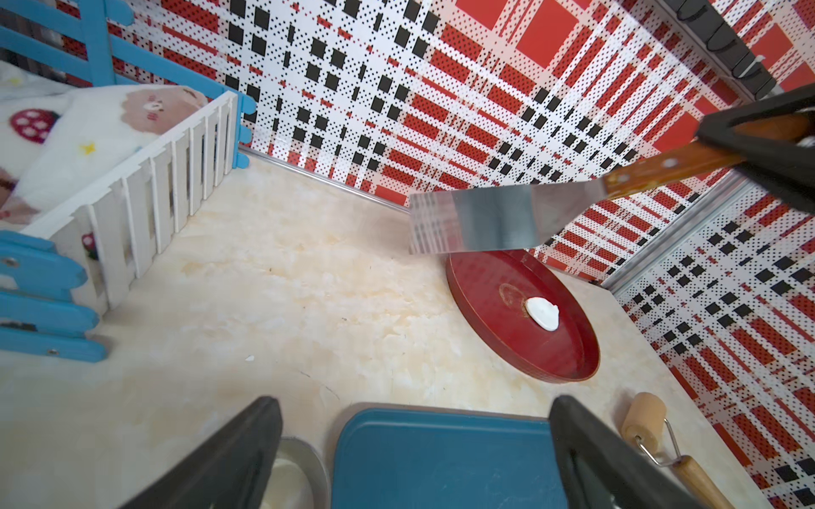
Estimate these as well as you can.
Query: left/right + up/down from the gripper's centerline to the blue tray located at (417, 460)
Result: 5 mm right, then 176 mm down
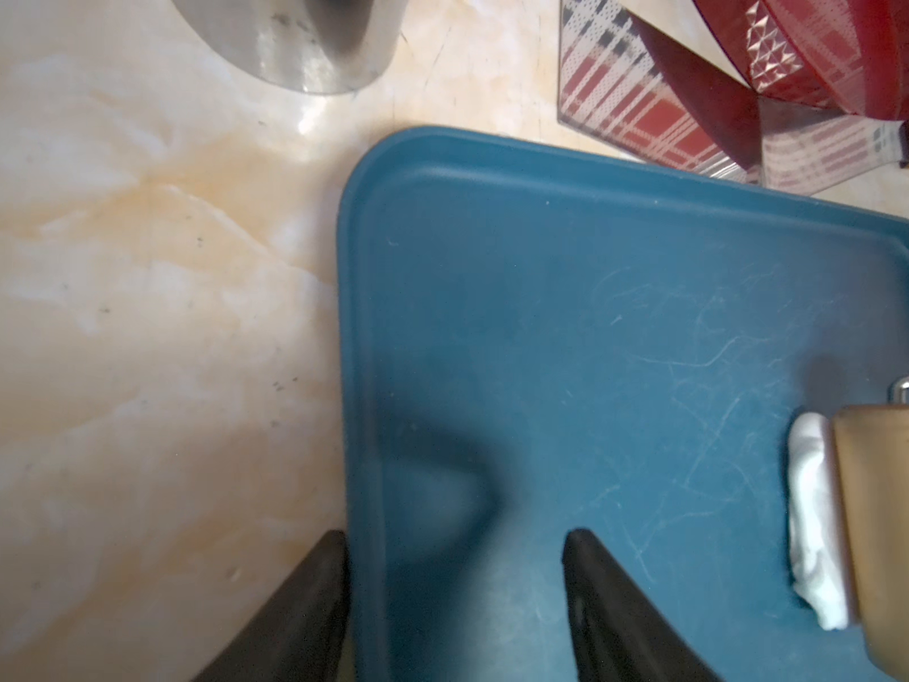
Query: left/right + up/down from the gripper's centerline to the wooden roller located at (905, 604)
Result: 166 mm right, then 58 mm down
